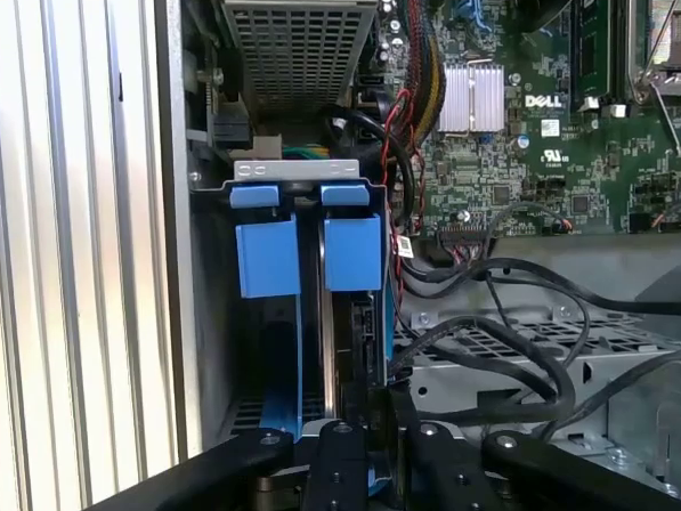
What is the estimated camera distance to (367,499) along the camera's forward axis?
0.08 m

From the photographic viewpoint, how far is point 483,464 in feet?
0.33

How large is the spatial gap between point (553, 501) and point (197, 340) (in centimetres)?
11.3

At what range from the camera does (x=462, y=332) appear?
0.30 m

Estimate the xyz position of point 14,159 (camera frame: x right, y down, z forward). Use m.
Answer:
(-0.213, -0.063, 0.291)

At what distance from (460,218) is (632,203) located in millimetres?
131

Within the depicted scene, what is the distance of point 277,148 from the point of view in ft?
0.70

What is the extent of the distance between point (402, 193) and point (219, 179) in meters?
0.11

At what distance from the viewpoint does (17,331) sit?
29.5 cm

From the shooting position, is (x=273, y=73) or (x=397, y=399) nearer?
(x=397, y=399)

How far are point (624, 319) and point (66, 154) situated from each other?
1.285 ft

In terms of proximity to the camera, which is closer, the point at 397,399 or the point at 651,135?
the point at 397,399

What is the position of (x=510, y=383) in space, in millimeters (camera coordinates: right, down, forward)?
(88, 67, 233)

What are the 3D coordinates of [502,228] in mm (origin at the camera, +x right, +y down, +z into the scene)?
(111, -18, 311)

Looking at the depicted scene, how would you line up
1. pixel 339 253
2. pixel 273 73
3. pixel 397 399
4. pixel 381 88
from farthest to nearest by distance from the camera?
pixel 381 88 > pixel 273 73 > pixel 339 253 > pixel 397 399

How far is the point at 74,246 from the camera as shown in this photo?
29.9cm

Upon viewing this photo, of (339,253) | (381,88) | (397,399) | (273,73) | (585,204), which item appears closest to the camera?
(397,399)

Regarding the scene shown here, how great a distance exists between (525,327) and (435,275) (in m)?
0.07

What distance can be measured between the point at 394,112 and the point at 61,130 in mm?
222

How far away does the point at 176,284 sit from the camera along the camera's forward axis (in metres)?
0.15

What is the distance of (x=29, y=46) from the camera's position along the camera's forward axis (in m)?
0.29

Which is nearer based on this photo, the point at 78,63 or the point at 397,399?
the point at 397,399

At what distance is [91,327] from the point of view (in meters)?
0.30
